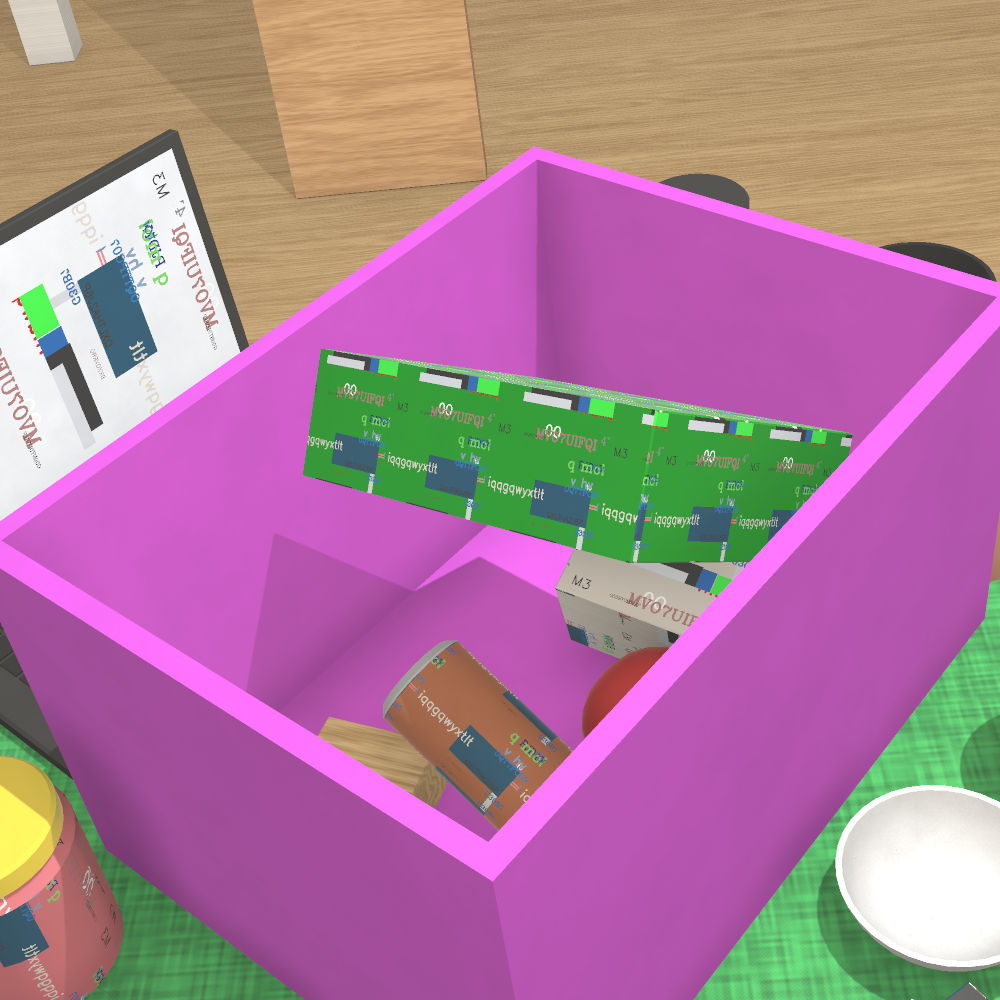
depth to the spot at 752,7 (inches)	140
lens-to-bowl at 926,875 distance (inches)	29
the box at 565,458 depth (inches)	25
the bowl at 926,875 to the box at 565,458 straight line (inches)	11
